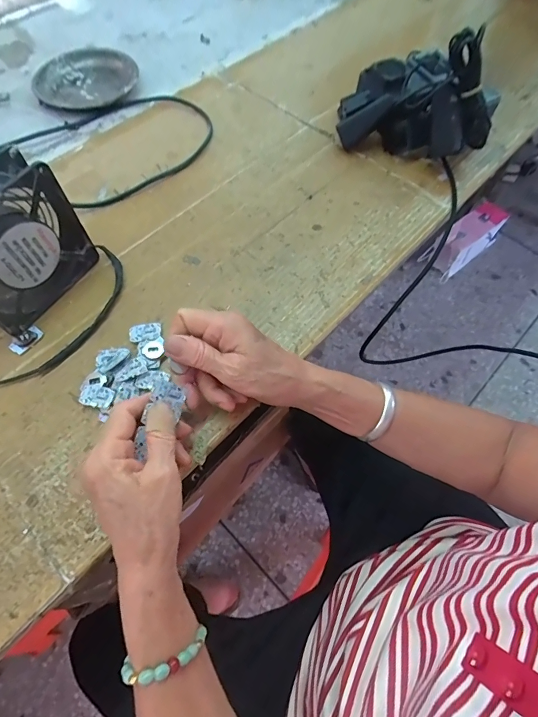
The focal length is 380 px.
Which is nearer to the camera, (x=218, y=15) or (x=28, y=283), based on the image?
(x=28, y=283)

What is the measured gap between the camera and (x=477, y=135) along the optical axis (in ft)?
1.50

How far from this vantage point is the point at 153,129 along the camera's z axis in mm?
503

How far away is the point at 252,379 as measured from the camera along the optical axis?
0.943ft

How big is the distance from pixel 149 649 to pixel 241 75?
0.69 metres

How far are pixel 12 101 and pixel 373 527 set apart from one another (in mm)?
769

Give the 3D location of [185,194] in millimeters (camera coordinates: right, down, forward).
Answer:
(-101, -198, 459)

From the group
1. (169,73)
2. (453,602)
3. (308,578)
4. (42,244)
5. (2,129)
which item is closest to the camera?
(453,602)

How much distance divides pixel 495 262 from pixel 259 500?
1.21 metres

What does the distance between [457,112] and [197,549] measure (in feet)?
3.31

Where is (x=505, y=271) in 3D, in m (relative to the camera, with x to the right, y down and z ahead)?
(0.881, -0.326, 1.413)

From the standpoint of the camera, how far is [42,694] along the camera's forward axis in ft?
2.77

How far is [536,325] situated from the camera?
130.7 cm

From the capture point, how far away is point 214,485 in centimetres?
102.8

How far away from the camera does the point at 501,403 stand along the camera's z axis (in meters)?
1.18

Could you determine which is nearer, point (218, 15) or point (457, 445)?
point (457, 445)

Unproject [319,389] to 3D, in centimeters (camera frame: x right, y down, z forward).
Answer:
(4.1, 2.5, 30.6)

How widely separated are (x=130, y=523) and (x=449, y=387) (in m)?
1.18

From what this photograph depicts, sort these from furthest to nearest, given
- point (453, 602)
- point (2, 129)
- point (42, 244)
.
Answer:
point (2, 129) > point (42, 244) > point (453, 602)

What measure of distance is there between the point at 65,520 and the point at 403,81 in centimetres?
61.0

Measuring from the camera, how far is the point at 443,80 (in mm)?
436

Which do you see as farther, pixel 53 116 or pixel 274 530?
pixel 274 530

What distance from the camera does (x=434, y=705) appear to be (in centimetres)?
21.6
